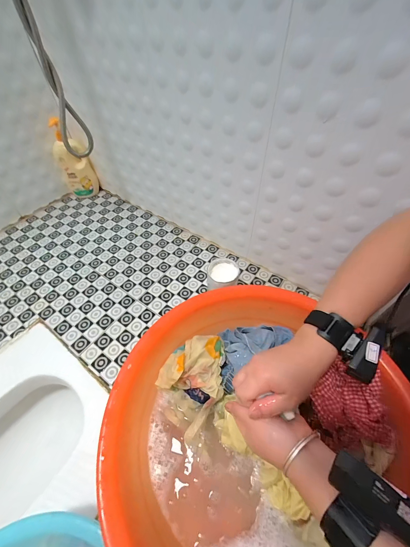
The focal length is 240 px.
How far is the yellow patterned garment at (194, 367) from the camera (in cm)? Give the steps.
Opposite edges: (156, 379), (222, 379)
Physical span ≈ 12.8 cm
Apparent span = 222 - 156 = 66 px
Depth = focal length × physical span / apparent span = 240 × 12.8 / 66 = 46.5 cm
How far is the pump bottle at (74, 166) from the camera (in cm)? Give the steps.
Opposite edges: (51, 117), (89, 196)
Physical span ≈ 30.6 cm
Apparent span = √((89 - 51)² + (196 - 117)²) = 88 px
Depth = focal length × physical span / apparent span = 240 × 30.6 / 88 = 83.5 cm
